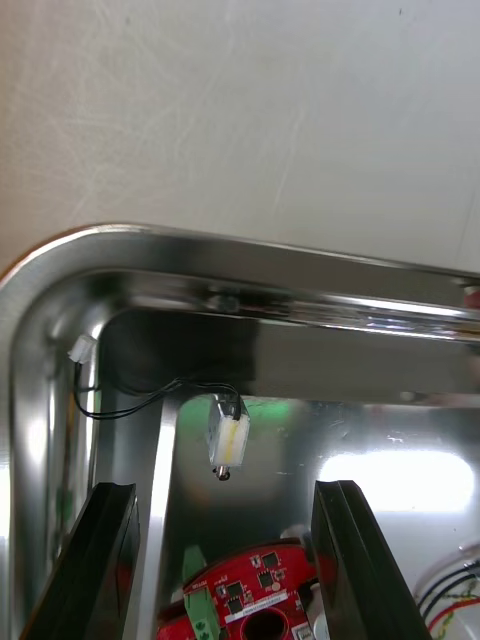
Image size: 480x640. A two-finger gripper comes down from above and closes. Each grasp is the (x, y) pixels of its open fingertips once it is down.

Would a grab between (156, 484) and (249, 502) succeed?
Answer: No

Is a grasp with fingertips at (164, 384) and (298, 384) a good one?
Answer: No

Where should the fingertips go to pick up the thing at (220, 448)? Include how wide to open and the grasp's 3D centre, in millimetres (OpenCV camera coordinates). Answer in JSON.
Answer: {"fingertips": [[180, 427], [271, 428]], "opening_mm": 34, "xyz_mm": [-1, 44, 147]}

